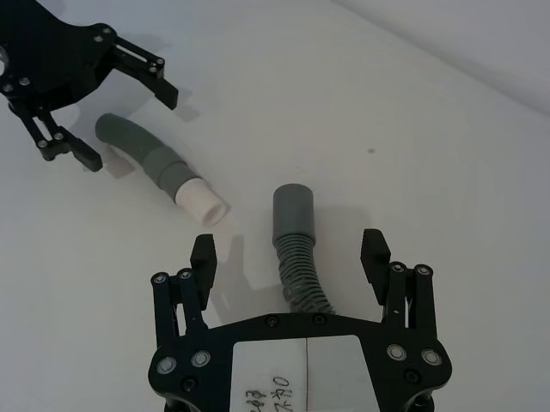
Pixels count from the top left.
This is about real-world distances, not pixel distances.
Pixel (425, 87) is how far from pixel (11, 287)? Reply in plain English.
Answer: Measured in 3D, the distance from pixel (11, 287) to pixel (425, 87) is 35.4 cm.
Pixel (217, 353) is how far from pixel (534, 172)? Reply in plain English.
Answer: Measured in 3D, the distance from pixel (534, 172) to pixel (217, 353) is 26.0 cm.
Pixel (403, 349) is how far from pixel (444, 310)? Reply in plain English.
Answer: Measured in 3D, the distance from pixel (444, 310) to pixel (403, 349) is 10.7 cm.
How far from the camera would you say pixel (343, 65) is? Reply in plain English.
Answer: From the viewpoint of this photo, pixel (343, 65) is 32.2 cm away.
In this image, is pixel (217, 353) over 20 cm away from the camera? Answer yes or no.
Answer: no
